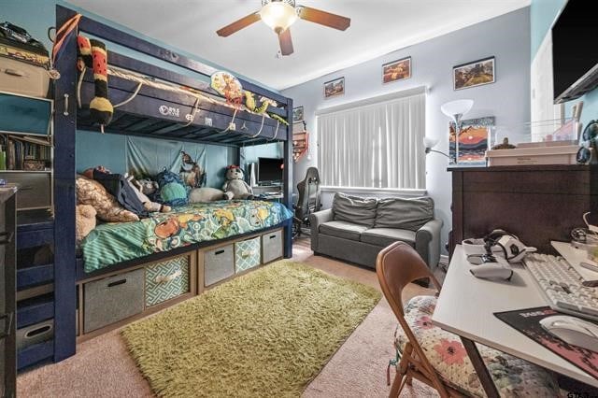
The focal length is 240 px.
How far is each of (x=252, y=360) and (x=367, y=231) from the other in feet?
6.54

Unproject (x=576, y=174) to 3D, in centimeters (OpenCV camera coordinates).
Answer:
(126, -11, 106)

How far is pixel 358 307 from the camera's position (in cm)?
200

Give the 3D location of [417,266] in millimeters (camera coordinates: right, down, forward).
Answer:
(572, 328, 1140)

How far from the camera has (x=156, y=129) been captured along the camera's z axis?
273 cm

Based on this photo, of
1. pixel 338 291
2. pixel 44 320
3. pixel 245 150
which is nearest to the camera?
pixel 44 320

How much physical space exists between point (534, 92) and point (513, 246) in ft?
7.02

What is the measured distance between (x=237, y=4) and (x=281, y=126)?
130 cm

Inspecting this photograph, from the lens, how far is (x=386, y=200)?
10.9ft

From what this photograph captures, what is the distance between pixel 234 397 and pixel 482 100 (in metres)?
3.60

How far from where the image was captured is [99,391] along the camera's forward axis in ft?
4.01

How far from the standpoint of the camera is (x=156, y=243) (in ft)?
6.26

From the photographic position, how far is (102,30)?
1.63 meters

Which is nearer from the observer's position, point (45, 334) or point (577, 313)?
point (577, 313)

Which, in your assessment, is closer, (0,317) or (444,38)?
(0,317)

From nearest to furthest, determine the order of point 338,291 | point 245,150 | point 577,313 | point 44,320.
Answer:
point 577,313
point 44,320
point 338,291
point 245,150

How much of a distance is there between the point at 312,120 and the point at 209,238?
117 inches

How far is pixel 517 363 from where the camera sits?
778mm

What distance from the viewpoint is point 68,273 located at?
1478 mm

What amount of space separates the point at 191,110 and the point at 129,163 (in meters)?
1.29

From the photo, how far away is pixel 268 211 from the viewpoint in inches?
116

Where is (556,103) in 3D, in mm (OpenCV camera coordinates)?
(1495, -556, 1368)
